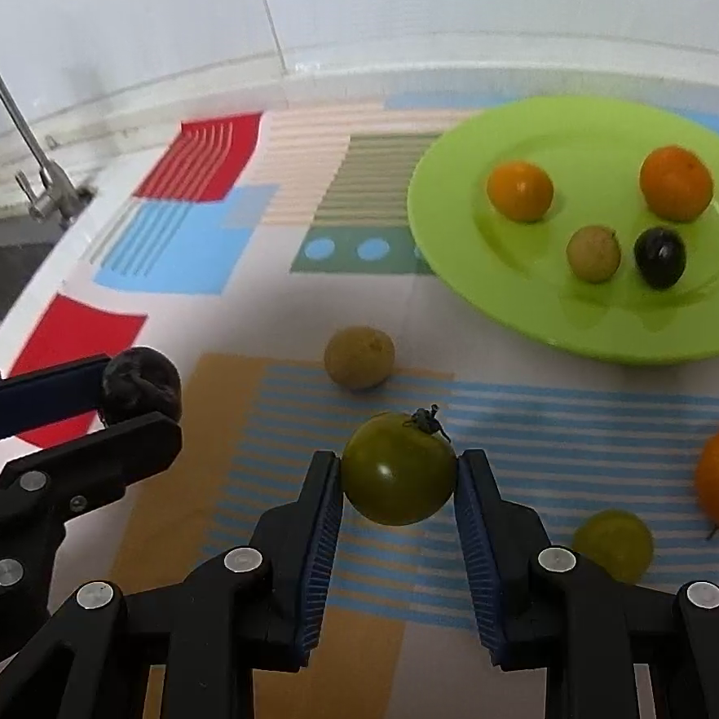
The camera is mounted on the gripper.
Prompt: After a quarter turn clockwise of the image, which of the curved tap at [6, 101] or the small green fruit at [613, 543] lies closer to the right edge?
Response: the curved tap

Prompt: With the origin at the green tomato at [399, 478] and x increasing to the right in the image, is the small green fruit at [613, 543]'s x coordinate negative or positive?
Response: positive

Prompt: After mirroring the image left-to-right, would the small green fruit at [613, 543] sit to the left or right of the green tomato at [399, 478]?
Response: left

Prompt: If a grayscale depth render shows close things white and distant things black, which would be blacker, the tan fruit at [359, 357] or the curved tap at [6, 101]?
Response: the curved tap

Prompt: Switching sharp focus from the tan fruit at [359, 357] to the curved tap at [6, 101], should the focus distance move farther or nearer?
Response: farther

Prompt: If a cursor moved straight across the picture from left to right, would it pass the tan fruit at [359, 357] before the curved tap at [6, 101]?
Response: no

